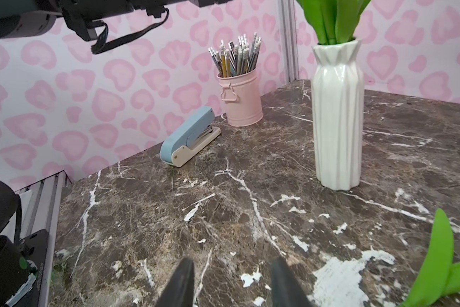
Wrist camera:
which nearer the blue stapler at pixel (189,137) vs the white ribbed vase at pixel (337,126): the white ribbed vase
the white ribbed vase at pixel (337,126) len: 0.178 metres
